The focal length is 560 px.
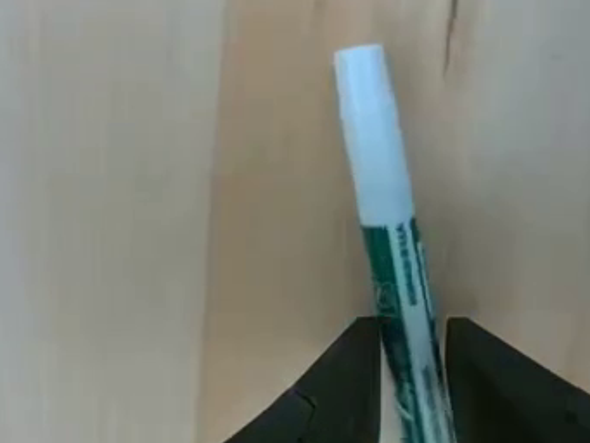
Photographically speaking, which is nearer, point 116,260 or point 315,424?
point 315,424

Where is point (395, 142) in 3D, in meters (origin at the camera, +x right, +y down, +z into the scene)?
(0.017, -0.014, 0.096)

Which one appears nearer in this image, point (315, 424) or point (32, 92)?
point (315, 424)

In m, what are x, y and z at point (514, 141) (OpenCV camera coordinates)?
(0.042, -0.015, 0.103)

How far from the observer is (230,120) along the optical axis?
104 millimetres

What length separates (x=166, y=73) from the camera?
0.102 metres

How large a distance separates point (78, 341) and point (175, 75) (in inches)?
2.14

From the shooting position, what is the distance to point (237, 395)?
0.380 feet

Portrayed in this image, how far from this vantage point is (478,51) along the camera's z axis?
10.0 cm

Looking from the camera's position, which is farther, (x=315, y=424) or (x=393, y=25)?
(x=393, y=25)

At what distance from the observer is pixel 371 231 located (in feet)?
0.322

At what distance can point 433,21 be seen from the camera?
0.099 meters

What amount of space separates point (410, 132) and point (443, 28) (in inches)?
0.75

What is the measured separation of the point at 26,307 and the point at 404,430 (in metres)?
0.075

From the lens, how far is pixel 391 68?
101 mm

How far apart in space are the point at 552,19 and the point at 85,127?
86mm

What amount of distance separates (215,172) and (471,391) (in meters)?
0.059

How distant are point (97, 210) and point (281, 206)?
0.110 feet

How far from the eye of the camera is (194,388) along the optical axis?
115mm

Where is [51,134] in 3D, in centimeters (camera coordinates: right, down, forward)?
(-4.2, -1.5, 10.5)

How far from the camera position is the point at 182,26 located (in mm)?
100
